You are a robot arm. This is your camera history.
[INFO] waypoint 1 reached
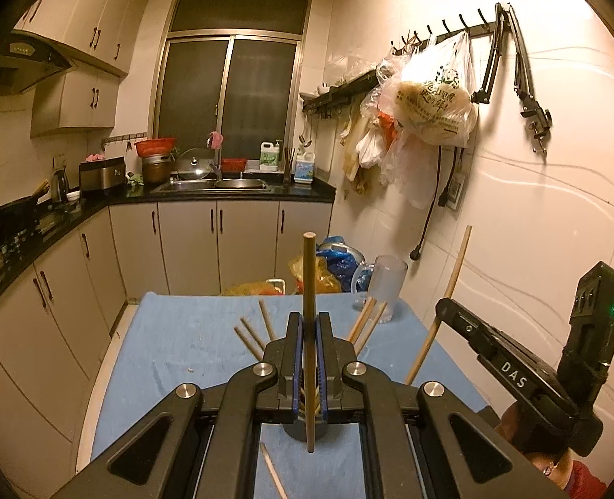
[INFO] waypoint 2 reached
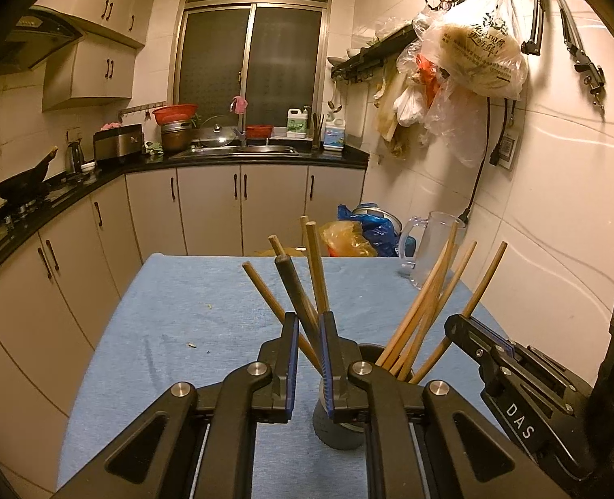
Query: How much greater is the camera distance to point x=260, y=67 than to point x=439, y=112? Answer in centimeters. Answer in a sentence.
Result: Along the optical axis, point x=260, y=67 lies beyond point x=439, y=112 by 97.4 cm.
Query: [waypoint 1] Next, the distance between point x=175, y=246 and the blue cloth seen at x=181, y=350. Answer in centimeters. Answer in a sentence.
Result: The 3D distance between point x=175, y=246 and the blue cloth seen at x=181, y=350 comes to 113.9 cm.
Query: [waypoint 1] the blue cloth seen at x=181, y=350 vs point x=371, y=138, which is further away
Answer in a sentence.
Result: Ranking the blue cloth seen at x=181, y=350 and point x=371, y=138 by depth, the farther comes out as point x=371, y=138.
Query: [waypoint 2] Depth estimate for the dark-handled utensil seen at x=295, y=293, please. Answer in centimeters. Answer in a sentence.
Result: The range from the camera to the dark-handled utensil seen at x=295, y=293 is 11.2 cm.
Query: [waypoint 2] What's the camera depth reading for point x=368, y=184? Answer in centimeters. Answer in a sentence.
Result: Seen from the camera, point x=368, y=184 lies at a depth of 134.3 cm.
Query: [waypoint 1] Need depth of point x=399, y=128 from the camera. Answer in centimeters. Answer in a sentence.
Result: The distance between the lens and point x=399, y=128 is 69.2 cm.
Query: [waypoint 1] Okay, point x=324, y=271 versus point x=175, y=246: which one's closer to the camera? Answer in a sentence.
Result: Between point x=324, y=271 and point x=175, y=246, the lens is nearest to point x=324, y=271.
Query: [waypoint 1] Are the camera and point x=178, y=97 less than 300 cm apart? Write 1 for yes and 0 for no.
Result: 1
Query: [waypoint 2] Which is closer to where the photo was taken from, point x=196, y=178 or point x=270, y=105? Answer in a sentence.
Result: When point x=196, y=178 and point x=270, y=105 are compared by distance to the camera, the closer is point x=196, y=178.
